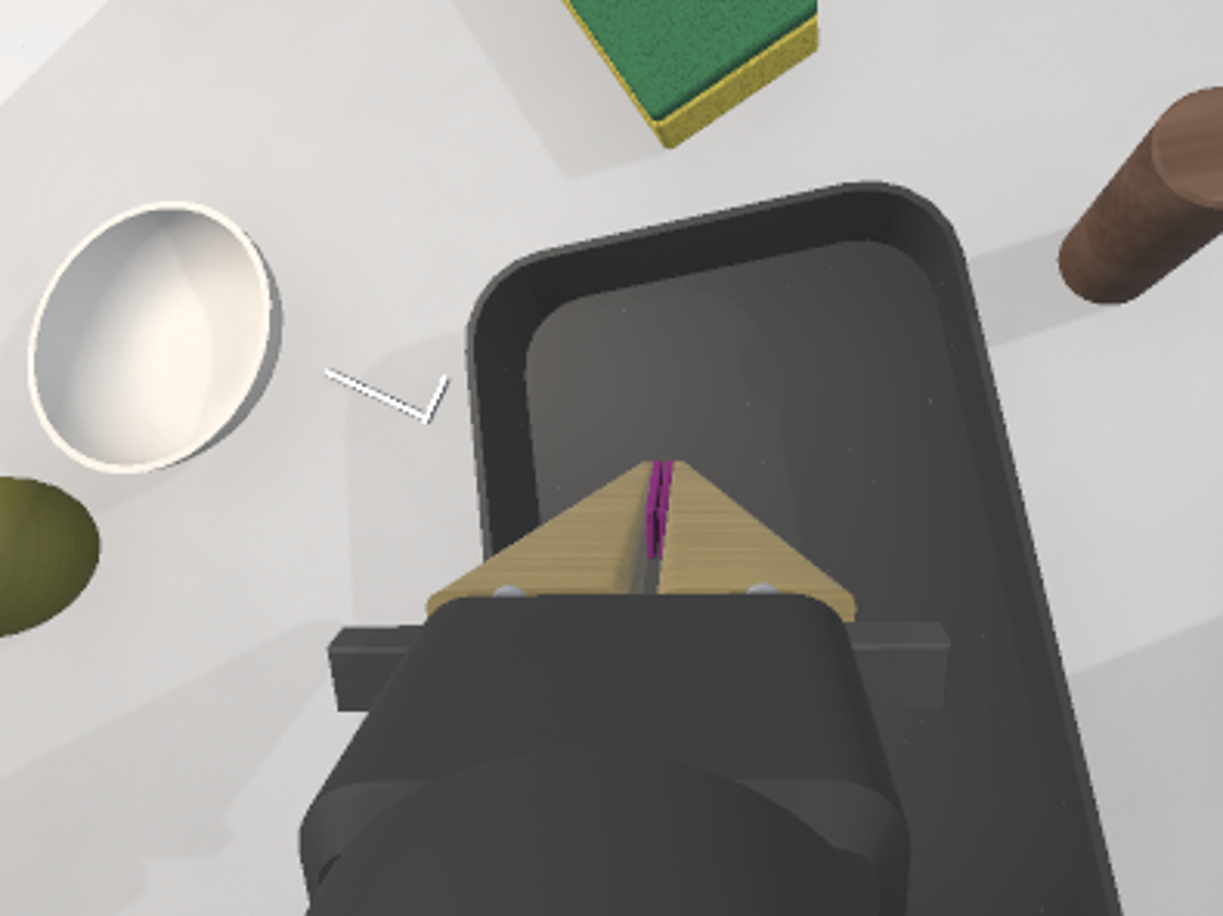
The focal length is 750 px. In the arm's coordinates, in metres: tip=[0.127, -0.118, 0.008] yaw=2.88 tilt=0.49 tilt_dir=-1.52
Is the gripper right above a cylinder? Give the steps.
Cylinder: at (1178, 193)
Where the gripper would land: (720, 497)
Offset right in the picture ≈ 0.118 m
Offset up in the picture ≈ 0.063 m
Picture right, in the arm's axes = (cos(yaw), sin(yaw)) = (cos(2.88), sin(2.88)) = (-0.966, 0.259)
Picture up, in the arm's axes = (-sin(yaw), cos(yaw)) = (-0.259, -0.966)
Move = offset right * picture right + offset up * picture up = 0.118 * (-0.966, 0.259) + 0.063 * (-0.259, -0.966) = (-0.130, -0.030) m
New position = tip + move = (0.127, -0.118) + (-0.130, -0.030) = (-0.003, -0.148) m
Length of the move = sqrt((-0.130)^2 + (-0.030)^2) = 0.133 m
Lined up (within 0.02 m)? 0.133 >= 0.02, so no
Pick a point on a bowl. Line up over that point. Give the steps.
Bowl: at (153, 338)
Where the gripper would land: (720, 497)
Offset right in the picture ≈ -0.230 m
Offset up in the picture ≈ 0.068 m
Picture right, in the arm's axes = (cos(yaw), sin(yaw)) = (cos(2.88), sin(2.88)) = (-0.966, 0.259)
Picture up, in the arm's axes = (-sin(yaw), cos(yaw)) = (-0.259, -0.966)
Move = offset right * picture right + offset up * picture up = -0.230 * (-0.966, 0.259) + 0.068 * (-0.259, -0.966) = (0.205, -0.125) m
New position = tip + move = (0.127, -0.118) + (0.205, -0.125) = (0.332, -0.243) m
Length of the move = sqrt(0.205^2 + (-0.125)^2) = 0.240 m
Lined up before moving (within 0.02 m)? 0.240 >= 0.02, so no
